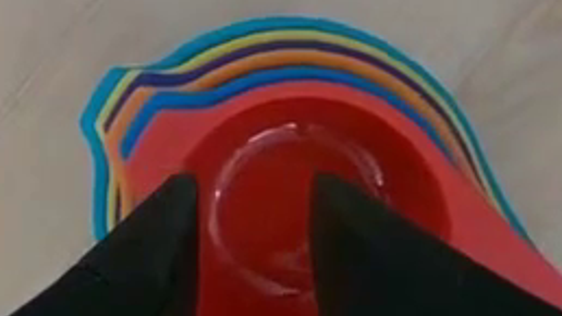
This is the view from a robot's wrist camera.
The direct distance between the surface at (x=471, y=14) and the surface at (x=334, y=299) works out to 13.5cm.
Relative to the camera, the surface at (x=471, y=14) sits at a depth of 20.7cm.
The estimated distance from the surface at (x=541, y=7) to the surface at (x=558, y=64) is 1.7cm.
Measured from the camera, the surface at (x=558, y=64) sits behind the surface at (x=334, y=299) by 11.5cm.
